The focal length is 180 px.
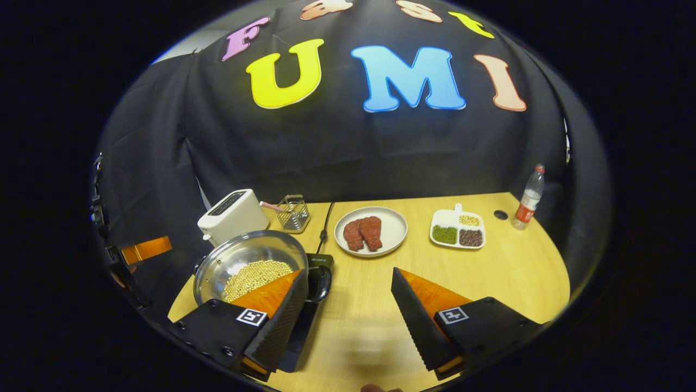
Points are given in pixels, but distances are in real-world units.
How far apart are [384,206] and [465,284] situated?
1.323ft

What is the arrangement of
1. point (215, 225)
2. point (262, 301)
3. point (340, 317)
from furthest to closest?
point (215, 225) → point (340, 317) → point (262, 301)

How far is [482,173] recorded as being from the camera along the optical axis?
51.9 cm

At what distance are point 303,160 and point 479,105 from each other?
2.283 ft

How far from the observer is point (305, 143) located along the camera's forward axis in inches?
22.70

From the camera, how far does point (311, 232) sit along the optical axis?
1.758ft

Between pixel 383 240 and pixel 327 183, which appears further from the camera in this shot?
pixel 327 183

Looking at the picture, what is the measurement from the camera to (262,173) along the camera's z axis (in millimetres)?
640

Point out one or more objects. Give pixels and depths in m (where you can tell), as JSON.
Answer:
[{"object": "pot", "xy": [245, 258], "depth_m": 0.307}, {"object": "cable", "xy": [325, 218]}, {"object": "cooktop", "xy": [319, 261], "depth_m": 0.351}, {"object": "bottle", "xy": [529, 198]}]

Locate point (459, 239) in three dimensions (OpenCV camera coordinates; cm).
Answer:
(28.7, 11.6, 37.6)

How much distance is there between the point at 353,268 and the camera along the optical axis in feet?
1.303

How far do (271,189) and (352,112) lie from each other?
0.467 m

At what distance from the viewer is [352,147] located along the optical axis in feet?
1.870

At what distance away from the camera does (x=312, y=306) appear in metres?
0.253

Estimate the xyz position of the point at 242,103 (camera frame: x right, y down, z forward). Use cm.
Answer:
(-41.1, -42.3, 48.0)

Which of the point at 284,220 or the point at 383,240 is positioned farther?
the point at 284,220

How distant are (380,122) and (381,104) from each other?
0.070 metres

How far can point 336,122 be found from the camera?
527mm
